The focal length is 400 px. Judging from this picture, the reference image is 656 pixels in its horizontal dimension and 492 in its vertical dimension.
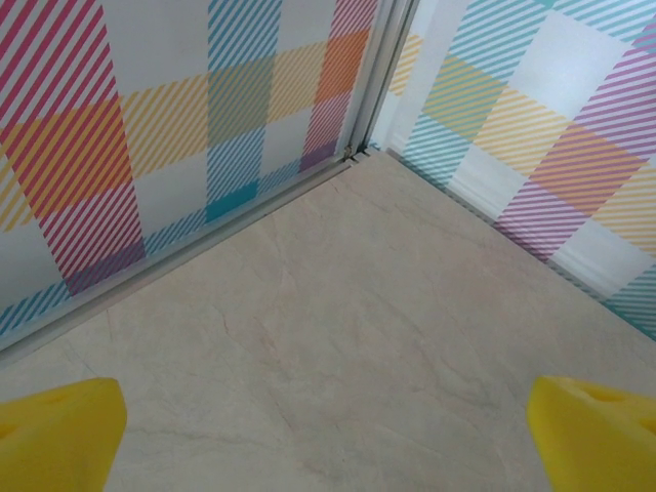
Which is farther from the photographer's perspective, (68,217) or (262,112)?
(262,112)

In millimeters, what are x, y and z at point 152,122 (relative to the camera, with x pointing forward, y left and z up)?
(354, 150, 110)

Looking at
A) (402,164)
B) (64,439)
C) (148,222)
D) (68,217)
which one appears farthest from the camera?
(402,164)

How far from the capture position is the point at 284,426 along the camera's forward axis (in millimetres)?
338

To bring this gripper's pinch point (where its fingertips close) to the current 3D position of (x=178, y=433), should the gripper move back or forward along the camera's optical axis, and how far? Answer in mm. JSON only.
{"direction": "forward", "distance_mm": 225}

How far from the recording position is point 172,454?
307 mm

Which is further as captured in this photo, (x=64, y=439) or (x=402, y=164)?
(x=402, y=164)

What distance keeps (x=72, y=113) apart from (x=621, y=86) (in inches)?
20.36

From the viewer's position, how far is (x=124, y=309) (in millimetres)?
373

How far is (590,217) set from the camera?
1.629ft

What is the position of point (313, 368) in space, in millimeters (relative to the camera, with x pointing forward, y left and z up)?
(377, 8, -113)

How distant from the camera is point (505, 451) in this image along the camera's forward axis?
0.364 m

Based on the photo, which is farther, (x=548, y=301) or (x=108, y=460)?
(x=548, y=301)

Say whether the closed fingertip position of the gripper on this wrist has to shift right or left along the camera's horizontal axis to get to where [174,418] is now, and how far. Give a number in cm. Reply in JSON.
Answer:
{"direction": "left", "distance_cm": 12.0}

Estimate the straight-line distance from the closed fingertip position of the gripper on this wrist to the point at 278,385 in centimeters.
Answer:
28.4

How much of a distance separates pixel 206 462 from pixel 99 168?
0.845ft

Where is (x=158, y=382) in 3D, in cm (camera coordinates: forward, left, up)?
(33.8, 13.9, -11.5)

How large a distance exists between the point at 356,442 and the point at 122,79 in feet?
1.146

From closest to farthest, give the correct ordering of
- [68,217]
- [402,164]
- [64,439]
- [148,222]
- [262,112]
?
[64,439]
[68,217]
[148,222]
[262,112]
[402,164]

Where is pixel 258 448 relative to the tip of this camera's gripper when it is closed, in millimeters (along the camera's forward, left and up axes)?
(230, 52, -127)

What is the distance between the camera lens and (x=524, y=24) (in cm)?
44.6

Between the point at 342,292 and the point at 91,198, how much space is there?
10.24 inches

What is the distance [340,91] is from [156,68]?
0.302 m

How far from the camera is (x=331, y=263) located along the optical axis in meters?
0.463

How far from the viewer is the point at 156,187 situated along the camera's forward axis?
408 mm

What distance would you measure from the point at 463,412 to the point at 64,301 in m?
0.414

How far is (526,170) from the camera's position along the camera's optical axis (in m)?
0.521
